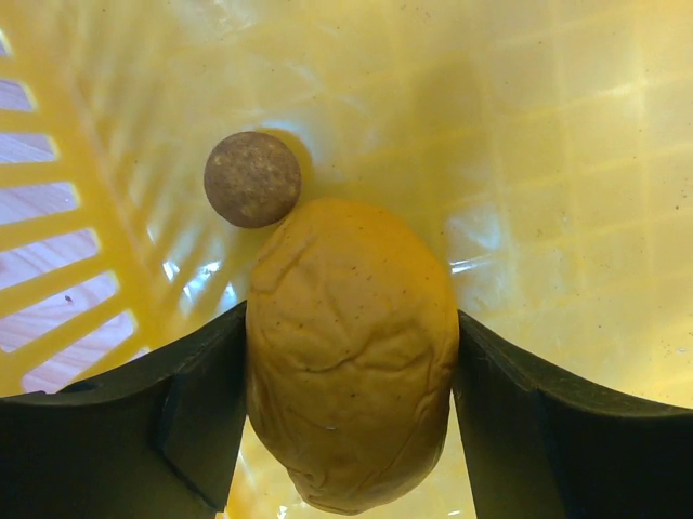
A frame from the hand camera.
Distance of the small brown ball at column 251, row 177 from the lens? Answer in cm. 11.9 cm
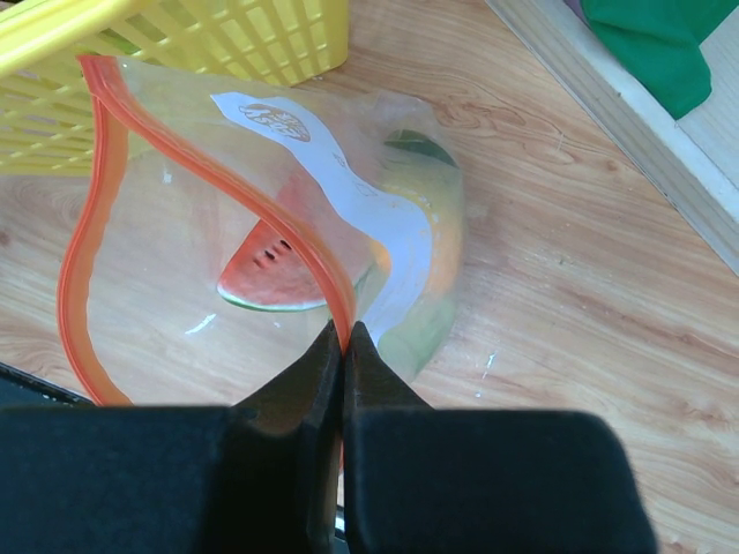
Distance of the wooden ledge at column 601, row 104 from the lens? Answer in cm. 34.3 cm
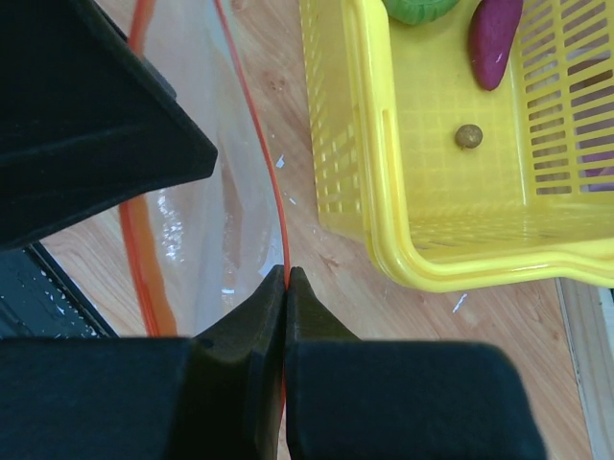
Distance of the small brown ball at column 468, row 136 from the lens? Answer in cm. 39.7 cm
